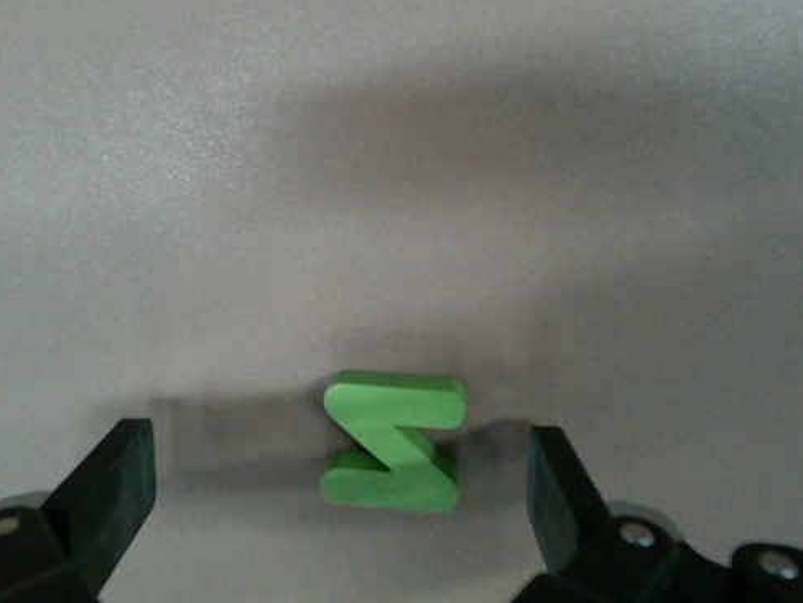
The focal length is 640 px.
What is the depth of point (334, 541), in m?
0.155
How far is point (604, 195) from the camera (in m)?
0.141
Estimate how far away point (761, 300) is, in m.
0.142
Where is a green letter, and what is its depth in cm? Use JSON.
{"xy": [400, 472], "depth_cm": 14.8}
